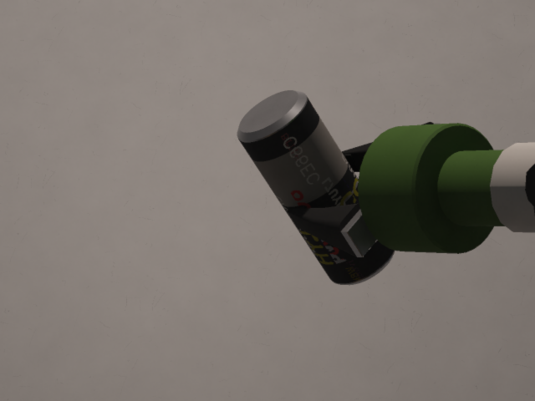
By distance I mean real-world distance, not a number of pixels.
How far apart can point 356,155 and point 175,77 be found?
1247 mm

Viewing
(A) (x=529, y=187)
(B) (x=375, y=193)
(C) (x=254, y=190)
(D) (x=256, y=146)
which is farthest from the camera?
(C) (x=254, y=190)

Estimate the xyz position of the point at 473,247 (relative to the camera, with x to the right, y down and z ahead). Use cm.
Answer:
(12.6, 2.9, 93.0)

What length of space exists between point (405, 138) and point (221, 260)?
3.904 feet

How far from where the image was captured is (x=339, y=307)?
6.780 feet

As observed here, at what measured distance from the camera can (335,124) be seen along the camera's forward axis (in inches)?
87.02

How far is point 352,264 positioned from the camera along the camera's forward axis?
1.021 metres

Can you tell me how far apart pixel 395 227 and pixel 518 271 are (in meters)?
1.213

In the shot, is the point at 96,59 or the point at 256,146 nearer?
the point at 256,146

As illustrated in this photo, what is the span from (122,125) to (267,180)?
3.994 feet

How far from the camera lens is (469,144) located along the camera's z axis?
927 millimetres

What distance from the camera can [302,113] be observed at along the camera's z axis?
0.980 meters

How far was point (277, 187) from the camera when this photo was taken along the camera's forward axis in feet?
3.287

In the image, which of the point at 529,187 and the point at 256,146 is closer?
the point at 529,187

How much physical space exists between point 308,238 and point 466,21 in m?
1.347

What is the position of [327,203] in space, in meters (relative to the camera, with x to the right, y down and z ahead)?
(0.039, 0.002, 1.000)

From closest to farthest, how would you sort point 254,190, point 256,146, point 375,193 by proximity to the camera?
point 375,193 < point 256,146 < point 254,190

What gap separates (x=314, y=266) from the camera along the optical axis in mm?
2095

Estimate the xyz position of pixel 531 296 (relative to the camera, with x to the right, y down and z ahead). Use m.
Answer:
(0.362, 0.131, 2.082)

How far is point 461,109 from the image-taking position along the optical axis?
87.73 inches

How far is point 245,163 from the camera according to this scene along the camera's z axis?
217.4 centimetres

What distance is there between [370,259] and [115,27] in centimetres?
133.1
